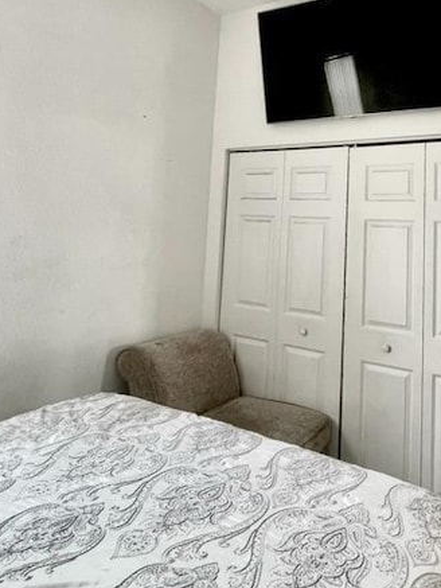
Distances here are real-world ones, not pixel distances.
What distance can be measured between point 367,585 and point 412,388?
1.47 metres

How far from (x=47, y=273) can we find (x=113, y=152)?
670mm

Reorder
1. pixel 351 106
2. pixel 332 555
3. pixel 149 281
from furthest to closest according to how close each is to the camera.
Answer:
1. pixel 149 281
2. pixel 351 106
3. pixel 332 555

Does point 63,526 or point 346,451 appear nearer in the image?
point 63,526

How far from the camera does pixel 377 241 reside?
2425mm

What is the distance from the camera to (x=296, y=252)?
9.01ft

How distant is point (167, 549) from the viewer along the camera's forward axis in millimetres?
1240

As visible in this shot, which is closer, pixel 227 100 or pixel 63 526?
pixel 63 526

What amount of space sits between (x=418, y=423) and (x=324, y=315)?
27.5 inches

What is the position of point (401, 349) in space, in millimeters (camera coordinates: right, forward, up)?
(925, 2405, -261)

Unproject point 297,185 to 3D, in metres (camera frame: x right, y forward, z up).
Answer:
(0.46, 2.70, 0.66)

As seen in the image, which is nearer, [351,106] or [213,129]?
[351,106]

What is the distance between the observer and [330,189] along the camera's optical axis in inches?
101

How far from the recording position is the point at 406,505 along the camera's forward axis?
133cm

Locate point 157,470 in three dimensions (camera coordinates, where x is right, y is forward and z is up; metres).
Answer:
(-0.16, 1.59, -0.48)

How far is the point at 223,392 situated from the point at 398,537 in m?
1.70

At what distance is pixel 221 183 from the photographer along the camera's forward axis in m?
3.03

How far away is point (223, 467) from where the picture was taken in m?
1.58

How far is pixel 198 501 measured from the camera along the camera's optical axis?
4.66ft

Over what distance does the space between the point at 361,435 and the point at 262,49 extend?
2.22m

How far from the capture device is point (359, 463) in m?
2.64

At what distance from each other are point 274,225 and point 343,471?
162 cm

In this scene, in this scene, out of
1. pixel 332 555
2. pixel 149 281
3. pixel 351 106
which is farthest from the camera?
pixel 149 281
